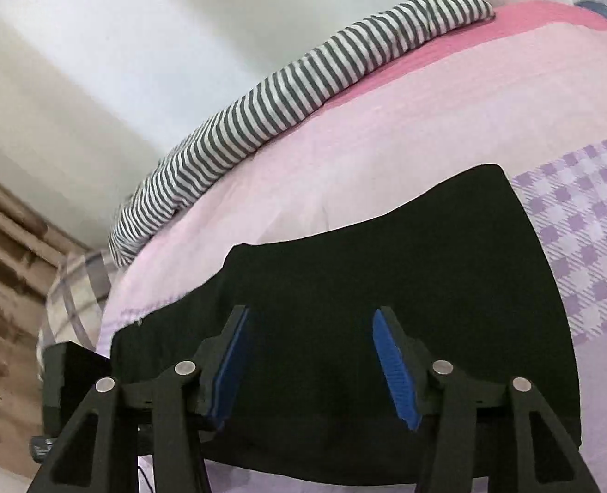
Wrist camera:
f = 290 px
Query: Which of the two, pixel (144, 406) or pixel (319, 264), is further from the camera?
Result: pixel (319, 264)
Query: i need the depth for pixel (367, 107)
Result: approximately 34.9 cm
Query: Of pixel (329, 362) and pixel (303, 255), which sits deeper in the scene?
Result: pixel (303, 255)
